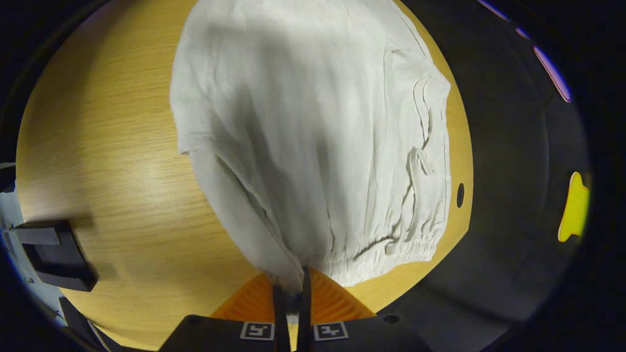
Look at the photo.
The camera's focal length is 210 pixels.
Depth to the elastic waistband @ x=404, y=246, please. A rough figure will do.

The depth is 21 centimeters.

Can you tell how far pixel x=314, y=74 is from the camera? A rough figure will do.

Maybe 14 centimeters.

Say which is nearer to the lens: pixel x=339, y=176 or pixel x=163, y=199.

Pixel x=163, y=199 is nearer.

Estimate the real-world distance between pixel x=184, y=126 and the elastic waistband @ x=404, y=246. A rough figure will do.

They're about 25 centimeters apart.

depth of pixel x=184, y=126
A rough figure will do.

The depth is 10 centimeters.

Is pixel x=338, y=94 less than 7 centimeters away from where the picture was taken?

No.

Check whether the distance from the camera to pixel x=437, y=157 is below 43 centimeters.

Yes.

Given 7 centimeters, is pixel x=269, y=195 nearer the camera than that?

No.

